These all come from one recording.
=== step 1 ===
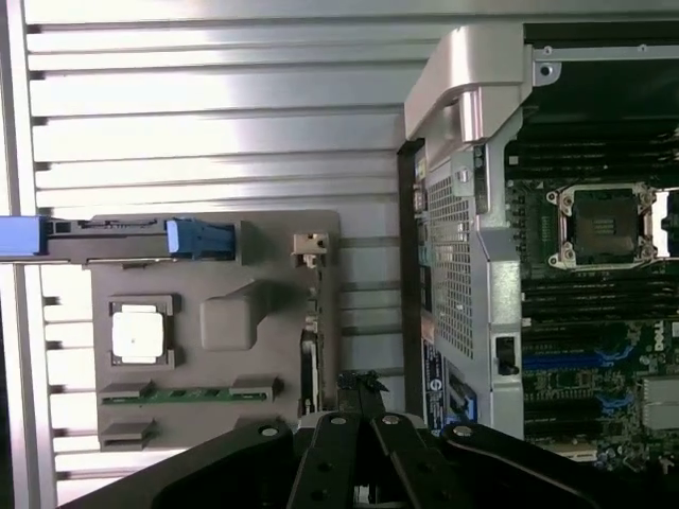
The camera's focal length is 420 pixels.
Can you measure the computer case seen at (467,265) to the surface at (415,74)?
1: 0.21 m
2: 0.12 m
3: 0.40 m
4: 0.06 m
1
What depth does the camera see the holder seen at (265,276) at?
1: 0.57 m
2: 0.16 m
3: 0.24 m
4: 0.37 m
4
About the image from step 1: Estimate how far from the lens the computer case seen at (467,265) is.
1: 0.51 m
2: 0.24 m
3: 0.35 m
2
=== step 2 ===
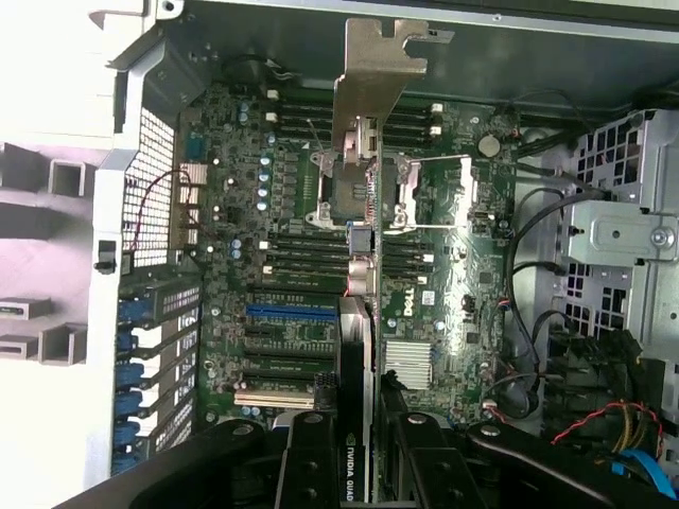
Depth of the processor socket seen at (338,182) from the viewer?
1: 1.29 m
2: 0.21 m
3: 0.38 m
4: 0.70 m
3
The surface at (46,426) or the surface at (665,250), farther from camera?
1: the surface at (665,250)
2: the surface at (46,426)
2
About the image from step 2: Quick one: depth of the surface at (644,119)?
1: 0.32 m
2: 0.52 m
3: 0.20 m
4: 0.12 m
1
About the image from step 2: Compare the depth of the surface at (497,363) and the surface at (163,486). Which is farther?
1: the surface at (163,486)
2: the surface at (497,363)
2
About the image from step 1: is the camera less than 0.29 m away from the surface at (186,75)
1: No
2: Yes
1
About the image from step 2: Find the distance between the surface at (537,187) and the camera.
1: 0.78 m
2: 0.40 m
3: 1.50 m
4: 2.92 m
2
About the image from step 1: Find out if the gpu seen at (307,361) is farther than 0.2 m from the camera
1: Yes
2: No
1
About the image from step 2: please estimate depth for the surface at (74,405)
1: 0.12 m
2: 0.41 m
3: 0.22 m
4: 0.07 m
2
